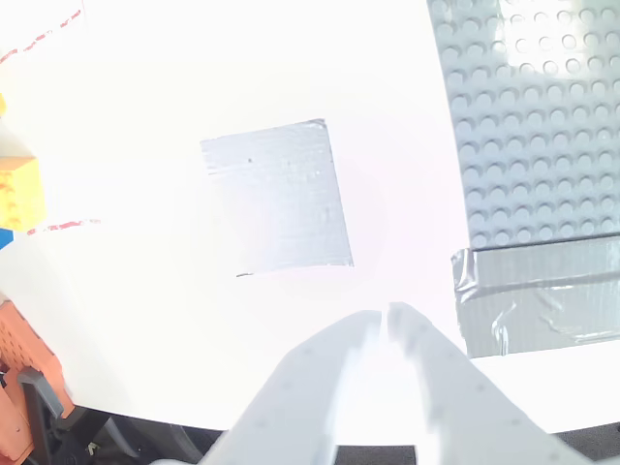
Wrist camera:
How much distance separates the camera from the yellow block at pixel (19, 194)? It's about 21.1 cm away.
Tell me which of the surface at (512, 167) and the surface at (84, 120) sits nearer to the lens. Looks like the surface at (512, 167).
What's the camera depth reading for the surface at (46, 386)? Approximately 27.0 cm.
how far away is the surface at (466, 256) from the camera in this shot Estimated at 18.9 cm.
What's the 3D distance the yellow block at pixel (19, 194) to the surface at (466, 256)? Straight line: 20.4 cm.
